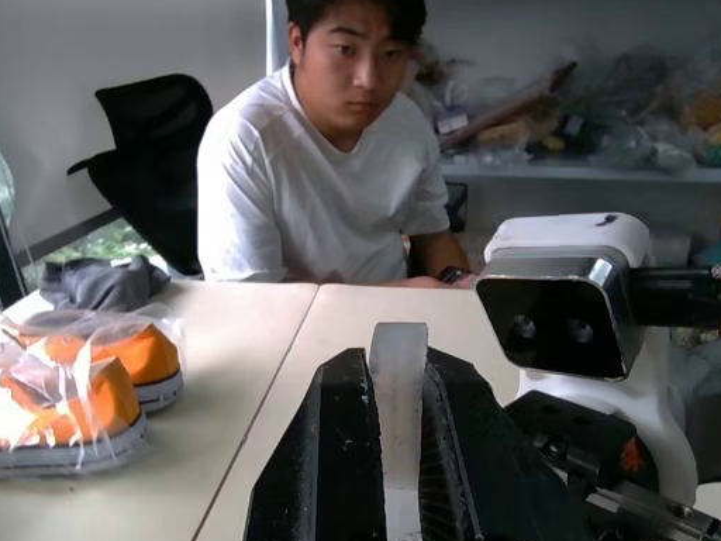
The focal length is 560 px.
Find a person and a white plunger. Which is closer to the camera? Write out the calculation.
Person: at (334, 171), depth ~ 90.9 cm
White plunger: at (397, 437), depth ~ 9.6 cm
Comparison: 9.6 < 90.9
Closer to the camera: white plunger
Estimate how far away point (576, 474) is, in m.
0.159
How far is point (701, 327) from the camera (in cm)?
14.7
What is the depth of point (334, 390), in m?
0.082
